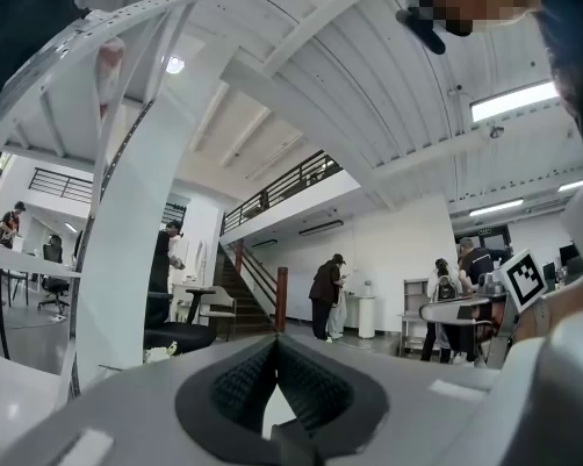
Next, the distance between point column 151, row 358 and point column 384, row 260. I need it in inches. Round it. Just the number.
143
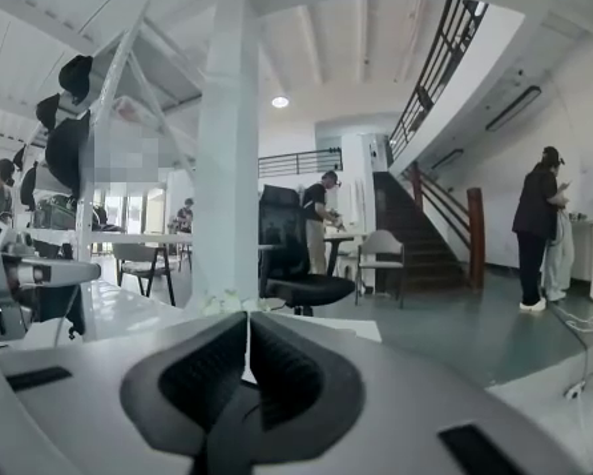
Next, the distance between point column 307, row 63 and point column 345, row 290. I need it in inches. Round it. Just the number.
259
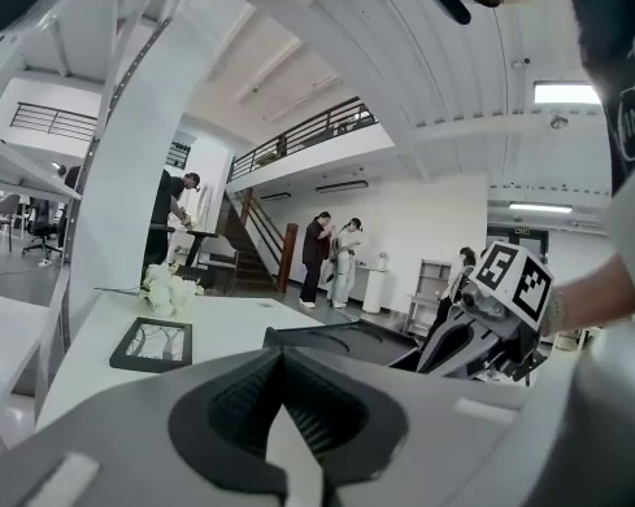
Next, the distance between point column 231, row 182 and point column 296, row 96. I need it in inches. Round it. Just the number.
135
